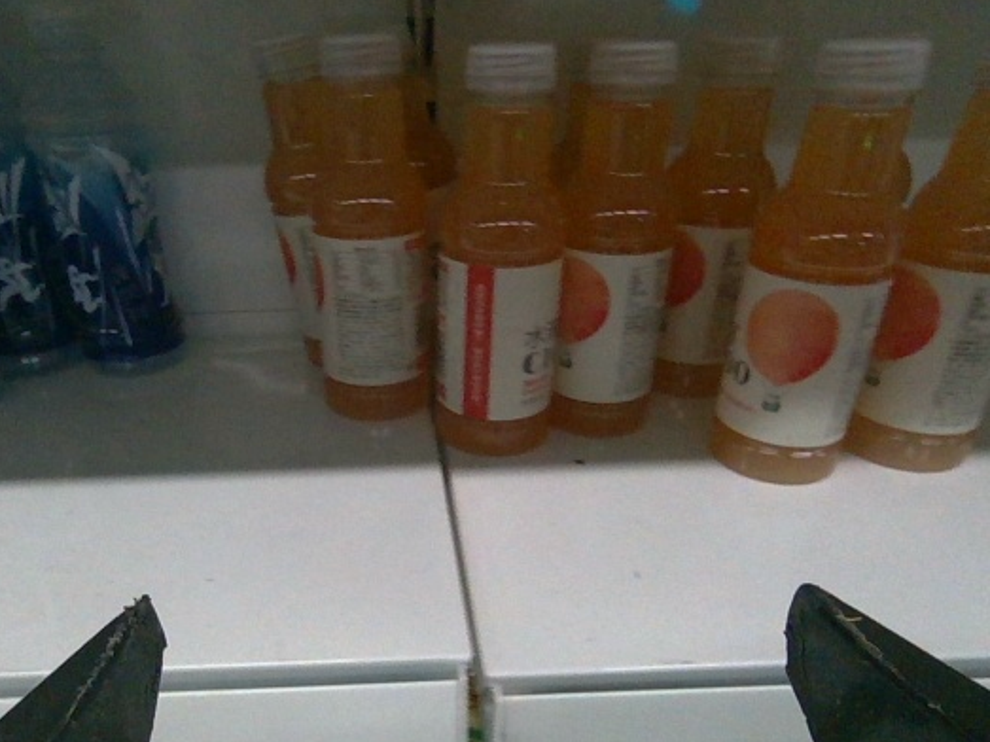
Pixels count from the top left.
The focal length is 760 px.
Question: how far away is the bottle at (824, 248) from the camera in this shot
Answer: Looks like 33 cm.

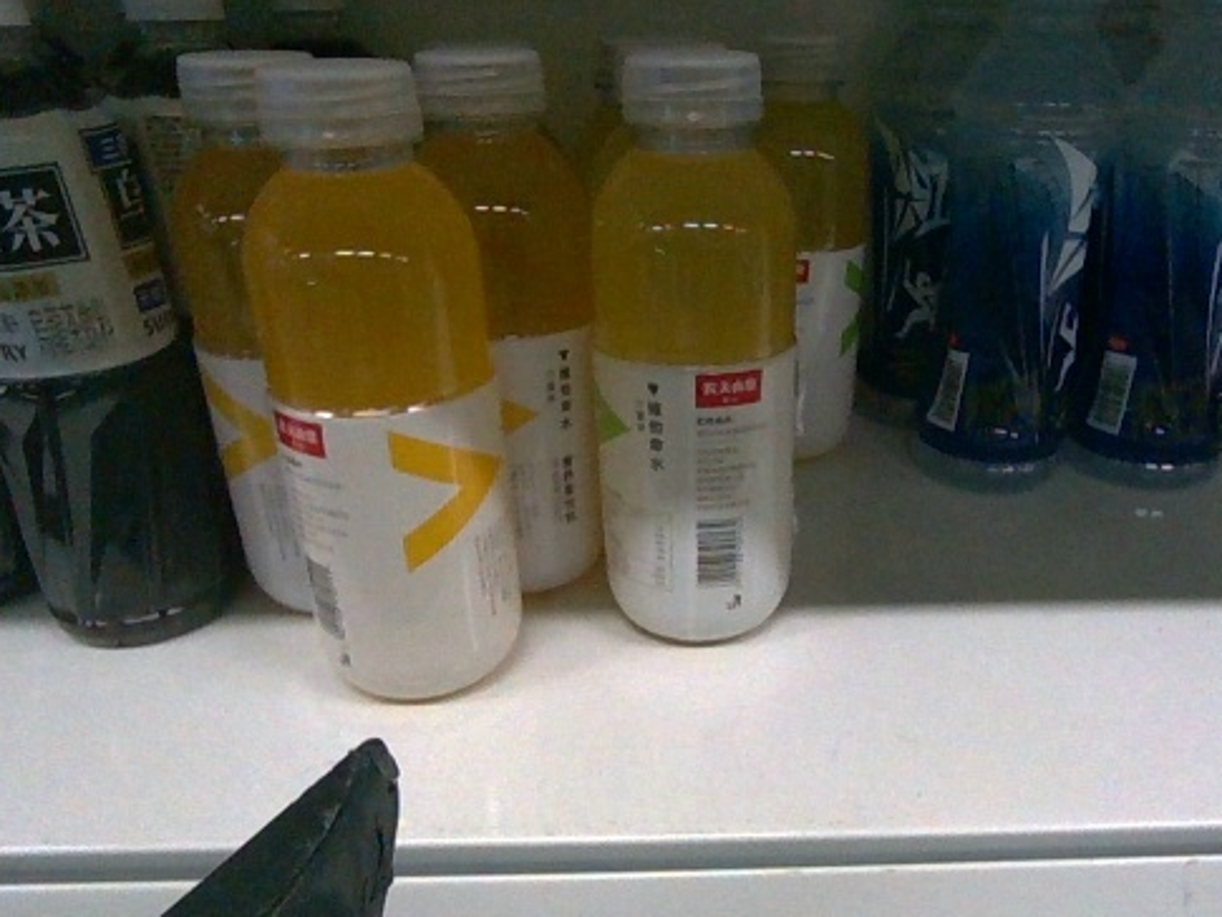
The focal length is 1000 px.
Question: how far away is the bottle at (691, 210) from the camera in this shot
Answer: Looks like 29 cm.

